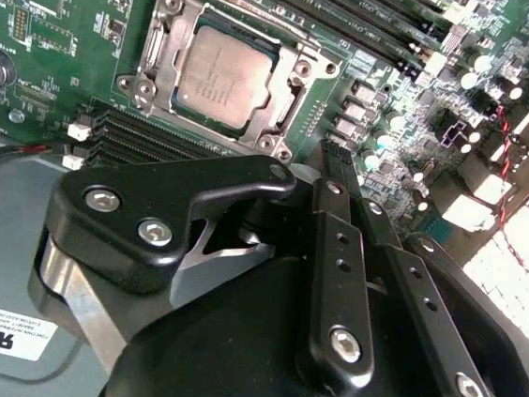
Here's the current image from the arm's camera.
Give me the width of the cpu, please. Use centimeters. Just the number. 4.4
